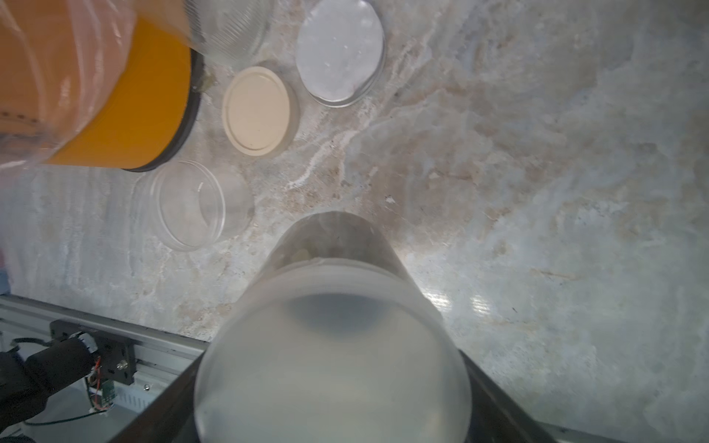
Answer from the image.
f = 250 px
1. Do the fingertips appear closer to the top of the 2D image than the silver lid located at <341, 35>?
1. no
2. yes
1.
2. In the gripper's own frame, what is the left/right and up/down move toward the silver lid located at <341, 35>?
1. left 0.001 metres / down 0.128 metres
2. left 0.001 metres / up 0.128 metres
2.
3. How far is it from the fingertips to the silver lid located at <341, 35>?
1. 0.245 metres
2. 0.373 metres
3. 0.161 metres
1.
